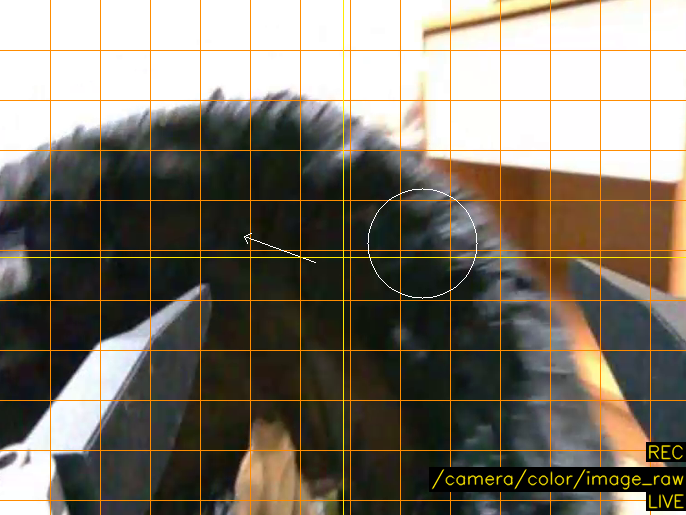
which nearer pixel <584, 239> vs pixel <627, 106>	pixel <627, 106>
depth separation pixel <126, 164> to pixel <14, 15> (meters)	0.240
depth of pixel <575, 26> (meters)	0.502
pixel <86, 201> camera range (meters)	0.215
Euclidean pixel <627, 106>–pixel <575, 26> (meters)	0.091
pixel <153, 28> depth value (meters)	0.517
